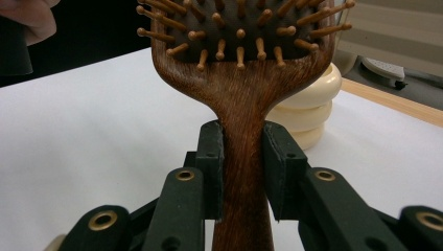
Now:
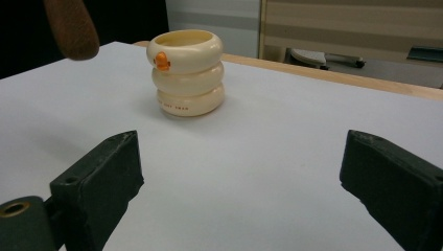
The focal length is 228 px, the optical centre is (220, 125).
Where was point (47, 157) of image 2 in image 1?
[133, 171]
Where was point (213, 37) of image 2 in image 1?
[333, 68]
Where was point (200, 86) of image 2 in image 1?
[305, 123]
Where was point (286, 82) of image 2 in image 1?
[395, 123]
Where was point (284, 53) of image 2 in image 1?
[354, 61]
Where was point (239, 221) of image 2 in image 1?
out of view
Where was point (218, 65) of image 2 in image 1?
[330, 101]
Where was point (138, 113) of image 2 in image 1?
hidden
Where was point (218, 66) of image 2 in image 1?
[330, 102]
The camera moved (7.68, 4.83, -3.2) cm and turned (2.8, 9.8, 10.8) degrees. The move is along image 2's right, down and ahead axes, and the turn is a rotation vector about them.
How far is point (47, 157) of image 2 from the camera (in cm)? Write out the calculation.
In image 1: (133, 171)
Lens distortion: small
Corrected for the turn = (133, 171) rotated by (-2.8, -9.8, -10.8) degrees = (96, 208)
Shift in y = 208 - 157 = 51 px
Pixels from centre = 208 - 125 = 83 px
Depth = (focal length * move down - pixels from centre * move ahead) / shift = (228 * 4.83 - 83 * (-3.2)) / 51 = (1101.24 - (-265.6)) / 51 = 1366.84 / 51 = 26.8 cm
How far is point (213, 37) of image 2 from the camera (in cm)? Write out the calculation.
In image 1: (333, 68)
Lens distortion: small
Corrected for the turn = (333, 68) rotated by (-2.8, -9.8, -10.8) degrees = (277, 68)
Shift in x = 277 - 213 = 64 px
Pixels from centre = 277 - 220 = 57 px
Depth = (focal length * move right - pixels from centre * move ahead) / shift = (228 * 7.68 - 57 * (-3.2)) / 64 = (1751.04 - (-182.4)) / 64 = 1933.44 / 64 = 30.2 cm
